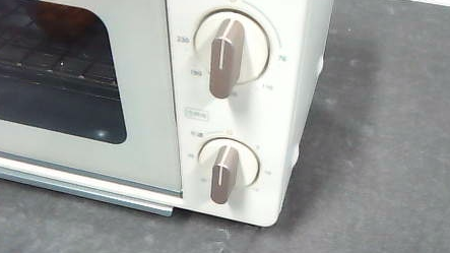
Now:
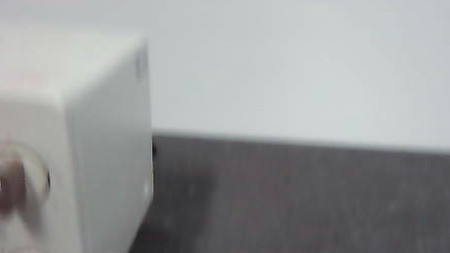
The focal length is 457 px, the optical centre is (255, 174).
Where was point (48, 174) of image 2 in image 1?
[270, 48]
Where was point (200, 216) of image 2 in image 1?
[367, 100]
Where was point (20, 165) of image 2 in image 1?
[242, 33]
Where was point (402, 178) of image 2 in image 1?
out of view
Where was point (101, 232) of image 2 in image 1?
[299, 119]
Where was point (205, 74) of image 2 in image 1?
out of view
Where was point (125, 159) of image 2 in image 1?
[322, 28]
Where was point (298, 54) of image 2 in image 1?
out of view
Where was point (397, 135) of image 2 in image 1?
out of view
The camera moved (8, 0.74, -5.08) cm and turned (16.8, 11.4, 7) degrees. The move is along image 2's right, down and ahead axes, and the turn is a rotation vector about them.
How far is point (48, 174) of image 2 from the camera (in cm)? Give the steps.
In image 1: (270, 48)
Lens distortion: small
Corrected for the turn = (270, 48) rotated by (-16.8, -11.4, -7) degrees = (172, 189)
Shift in x = 172 - 48 = 124 px
Pixels from centre = 172 - 255 = -83 px
Depth = (focal length * move right - pixels from centre * move ahead) / shift = (457 * 8 - (-83) * (-5.08)) / 124 = (3656 - 421.64) / 124 = 3234.36 / 124 = 26.1 cm
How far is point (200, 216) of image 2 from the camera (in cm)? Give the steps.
In image 1: (367, 100)
Lens distortion: small
Corrected for the turn = (367, 100) rotated by (-16.8, -11.4, -7) degrees = (272, 228)
Shift in x = 272 - 200 = 72 px
Pixels from centre = 272 - 255 = 17 px
Depth = (focal length * move right - pixels from centre * move ahead) / shift = (457 * 8 - 17 * (-5.08)) / 72 = (3656 - (-86.36)) / 72 = 3742.36 / 72 = 52.0 cm
